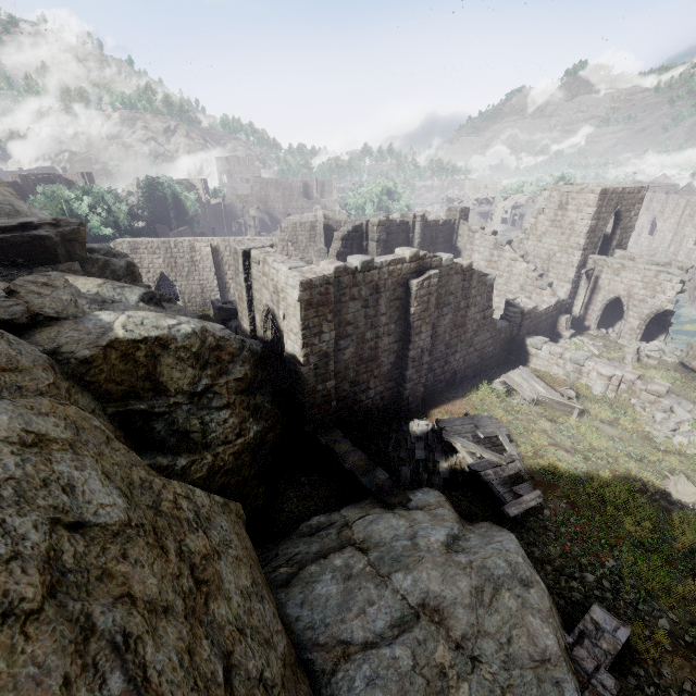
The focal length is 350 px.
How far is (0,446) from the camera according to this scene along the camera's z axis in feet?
13.0

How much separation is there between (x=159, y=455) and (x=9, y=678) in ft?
17.0

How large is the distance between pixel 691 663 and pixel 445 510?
5771 millimetres

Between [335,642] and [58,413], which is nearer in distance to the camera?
[58,413]

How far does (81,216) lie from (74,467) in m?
38.4

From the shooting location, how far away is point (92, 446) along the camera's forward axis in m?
5.26

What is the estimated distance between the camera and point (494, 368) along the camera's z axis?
20.7 m

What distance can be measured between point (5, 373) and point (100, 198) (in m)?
44.7

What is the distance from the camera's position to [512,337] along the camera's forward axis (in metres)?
20.5

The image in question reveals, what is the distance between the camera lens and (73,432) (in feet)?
16.8

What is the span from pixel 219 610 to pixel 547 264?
3064cm

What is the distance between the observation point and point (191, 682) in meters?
3.98

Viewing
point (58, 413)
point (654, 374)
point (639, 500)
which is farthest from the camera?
point (654, 374)

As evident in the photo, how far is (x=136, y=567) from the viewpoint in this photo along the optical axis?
173 inches

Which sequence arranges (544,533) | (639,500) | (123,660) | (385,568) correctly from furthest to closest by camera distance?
1. (639,500)
2. (544,533)
3. (385,568)
4. (123,660)

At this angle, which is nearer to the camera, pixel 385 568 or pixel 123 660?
pixel 123 660

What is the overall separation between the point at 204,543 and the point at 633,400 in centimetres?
1961

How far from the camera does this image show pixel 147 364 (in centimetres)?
812

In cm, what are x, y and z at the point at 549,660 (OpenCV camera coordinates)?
(392, 608, 677)

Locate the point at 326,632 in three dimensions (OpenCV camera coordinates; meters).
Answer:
(-0.43, 5.81, 7.11)

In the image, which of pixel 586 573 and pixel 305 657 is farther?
pixel 586 573

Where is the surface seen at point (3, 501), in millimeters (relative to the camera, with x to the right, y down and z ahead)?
(-3529, 1578, 3568)

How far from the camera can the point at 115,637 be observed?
11.7 ft
